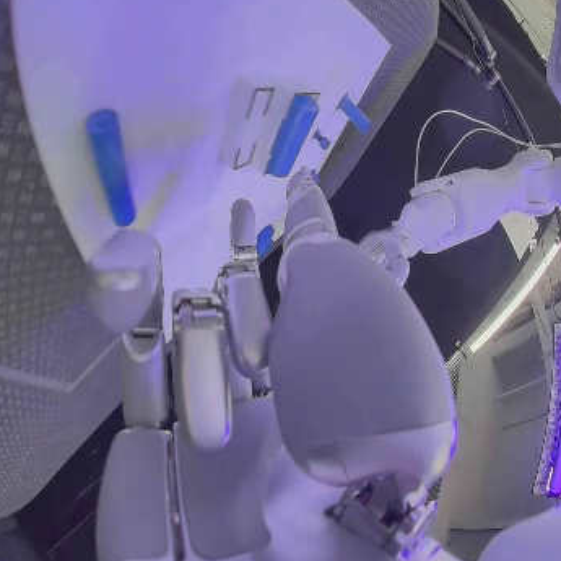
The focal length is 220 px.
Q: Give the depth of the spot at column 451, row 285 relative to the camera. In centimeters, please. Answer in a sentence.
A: Measured from the camera, the spot at column 451, row 285 is 90.8 centimeters away.
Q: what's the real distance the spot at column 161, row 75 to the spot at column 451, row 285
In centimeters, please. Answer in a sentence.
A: A string stretched from the spot at column 161, row 75 to the spot at column 451, row 285 would measure 124.3 centimeters.
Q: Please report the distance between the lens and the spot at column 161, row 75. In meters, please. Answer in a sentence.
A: The estimated depth of the spot at column 161, row 75 from the camera is 0.074 meters.
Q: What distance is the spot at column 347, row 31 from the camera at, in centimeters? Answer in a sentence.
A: The depth of the spot at column 347, row 31 is 14.2 centimeters.
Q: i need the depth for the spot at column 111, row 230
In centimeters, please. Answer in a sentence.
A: The spot at column 111, row 230 is at a depth of 10.8 centimeters.
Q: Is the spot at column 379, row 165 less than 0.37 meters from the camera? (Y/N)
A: N
